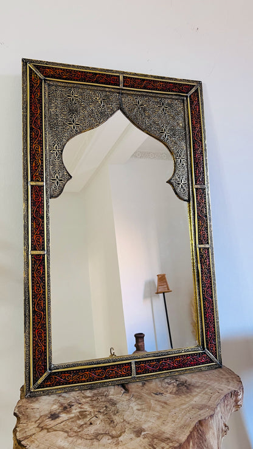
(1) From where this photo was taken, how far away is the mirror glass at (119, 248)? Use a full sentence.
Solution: The mirror glass at (119, 248) appears at a camera distance of 4.8 feet.
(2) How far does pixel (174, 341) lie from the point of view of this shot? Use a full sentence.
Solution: The distance between the camera and pixel (174, 341) comes out to 4.8 feet.
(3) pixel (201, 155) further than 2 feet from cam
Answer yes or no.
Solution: yes
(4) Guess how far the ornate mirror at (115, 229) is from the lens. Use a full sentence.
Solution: The scene depth at the ornate mirror at (115, 229) is 4.9 feet.
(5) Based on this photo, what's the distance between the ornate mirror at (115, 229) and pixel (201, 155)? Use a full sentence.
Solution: Between the ornate mirror at (115, 229) and pixel (201, 155), the distance is 1.1 feet.
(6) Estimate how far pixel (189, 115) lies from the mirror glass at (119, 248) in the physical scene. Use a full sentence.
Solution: The distance of the mirror glass at (119, 248) from pixel (189, 115) is about 1.4 feet.
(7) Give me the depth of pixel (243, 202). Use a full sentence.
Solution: Judging by eye, pixel (243, 202) is 5.6 feet from the camera.
